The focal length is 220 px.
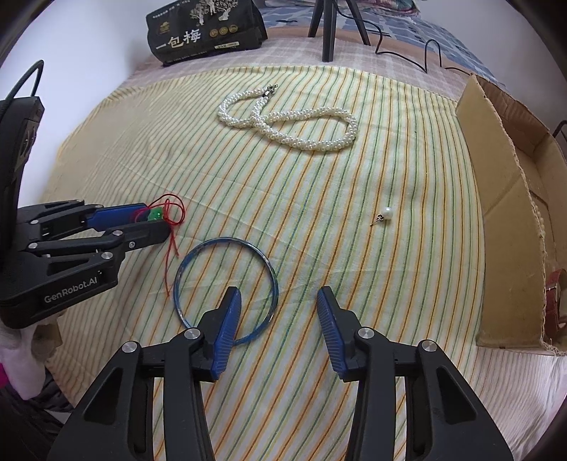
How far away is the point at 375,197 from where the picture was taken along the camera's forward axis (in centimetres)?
13.8

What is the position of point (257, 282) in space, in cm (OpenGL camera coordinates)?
(-1.3, -2.8, -12.8)

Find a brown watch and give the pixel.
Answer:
(555, 298)

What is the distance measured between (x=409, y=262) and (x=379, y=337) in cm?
6.6

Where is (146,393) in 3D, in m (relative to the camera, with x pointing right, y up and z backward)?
(-0.046, -0.054, -0.050)

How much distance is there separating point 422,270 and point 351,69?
238 millimetres

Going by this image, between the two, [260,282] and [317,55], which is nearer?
[260,282]

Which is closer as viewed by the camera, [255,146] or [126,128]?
[255,146]

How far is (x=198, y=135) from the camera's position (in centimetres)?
18.7

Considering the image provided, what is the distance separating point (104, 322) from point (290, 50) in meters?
0.427

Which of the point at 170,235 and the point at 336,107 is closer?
the point at 170,235

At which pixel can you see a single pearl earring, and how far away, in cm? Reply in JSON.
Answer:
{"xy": [384, 214], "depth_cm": 13.0}

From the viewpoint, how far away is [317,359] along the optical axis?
108mm

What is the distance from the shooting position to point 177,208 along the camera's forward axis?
156 mm

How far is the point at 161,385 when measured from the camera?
109 mm

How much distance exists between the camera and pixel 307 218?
139 millimetres

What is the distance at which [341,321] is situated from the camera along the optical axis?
0.087 meters

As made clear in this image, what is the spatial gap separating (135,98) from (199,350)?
0.404 m

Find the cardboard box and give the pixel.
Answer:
(510, 198)

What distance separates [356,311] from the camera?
0.114m

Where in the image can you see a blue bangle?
(226, 283)
